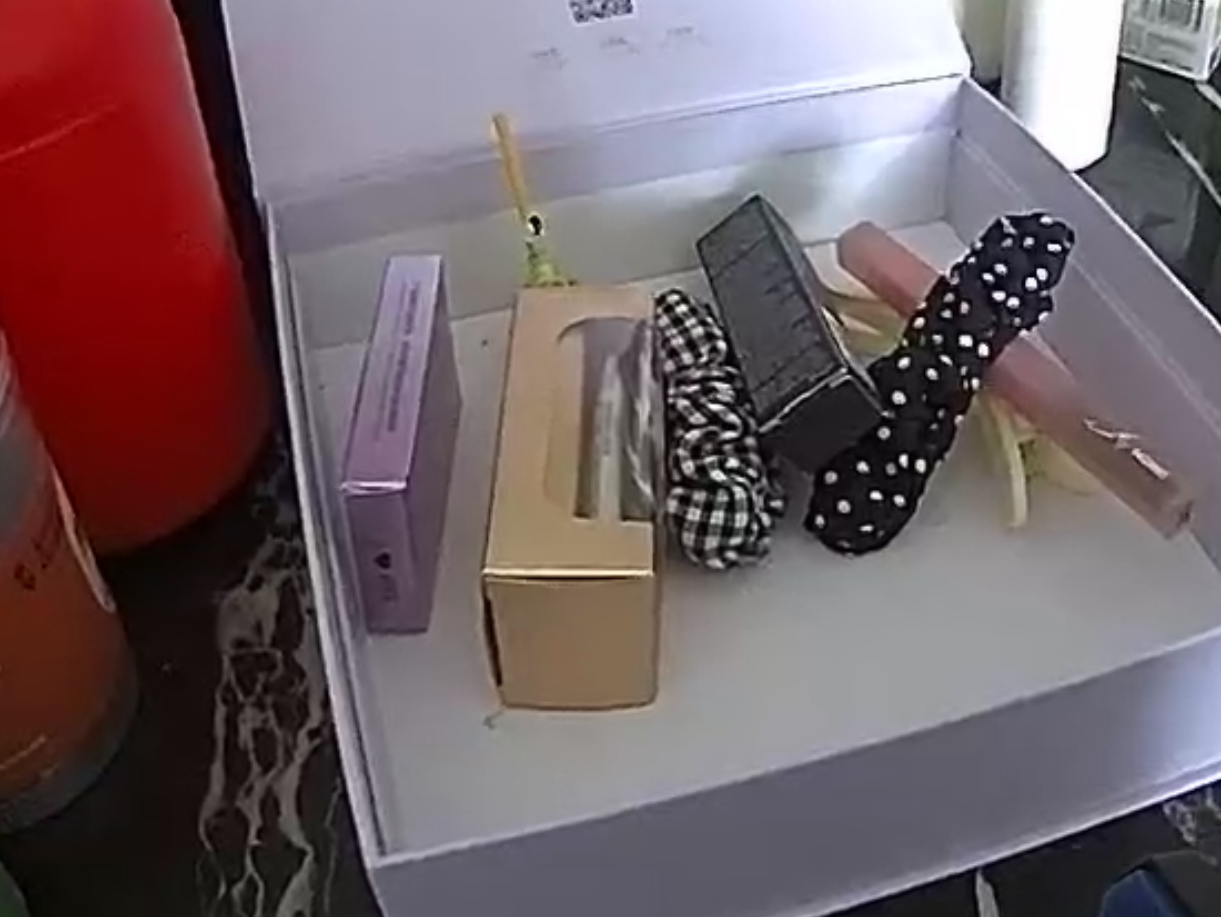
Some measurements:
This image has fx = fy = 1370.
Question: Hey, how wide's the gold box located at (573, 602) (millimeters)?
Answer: I'd estimate 36 mm.

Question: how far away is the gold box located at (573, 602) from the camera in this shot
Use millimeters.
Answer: Close to 283 mm.

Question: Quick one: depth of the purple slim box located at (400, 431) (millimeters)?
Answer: The camera is 307 mm from the purple slim box located at (400, 431).

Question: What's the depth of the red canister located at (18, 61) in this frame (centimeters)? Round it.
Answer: Depth: 27 cm.

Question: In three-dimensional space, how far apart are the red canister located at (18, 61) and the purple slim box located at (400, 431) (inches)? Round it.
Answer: The distance is about 5 in.

